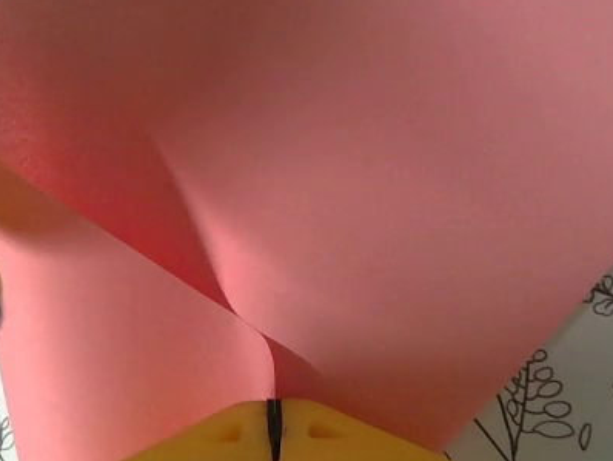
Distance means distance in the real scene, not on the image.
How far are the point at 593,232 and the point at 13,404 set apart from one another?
101 millimetres

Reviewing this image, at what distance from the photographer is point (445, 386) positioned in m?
0.088

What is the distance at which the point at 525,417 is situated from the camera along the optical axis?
8.8 cm

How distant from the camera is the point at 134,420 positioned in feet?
0.326

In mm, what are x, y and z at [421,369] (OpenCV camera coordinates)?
(16, 20, 89)

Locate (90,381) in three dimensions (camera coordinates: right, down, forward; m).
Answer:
(-0.037, 0.025, 0.100)

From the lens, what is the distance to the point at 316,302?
0.091 meters

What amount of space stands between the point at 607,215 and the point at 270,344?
0.051 meters

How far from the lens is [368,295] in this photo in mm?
89

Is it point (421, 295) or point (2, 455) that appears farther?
point (2, 455)

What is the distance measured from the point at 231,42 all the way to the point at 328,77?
0.052 feet

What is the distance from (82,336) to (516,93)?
7.7cm

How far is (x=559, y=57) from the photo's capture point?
80 millimetres

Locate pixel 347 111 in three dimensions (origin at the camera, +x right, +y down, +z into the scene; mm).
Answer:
(6, -17, 86)

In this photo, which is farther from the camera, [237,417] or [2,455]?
[2,455]

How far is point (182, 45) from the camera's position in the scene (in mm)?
90

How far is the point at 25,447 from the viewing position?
109 mm

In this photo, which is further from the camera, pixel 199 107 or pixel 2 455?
pixel 2 455

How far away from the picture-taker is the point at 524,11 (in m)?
0.080

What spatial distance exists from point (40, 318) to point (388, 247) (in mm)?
60
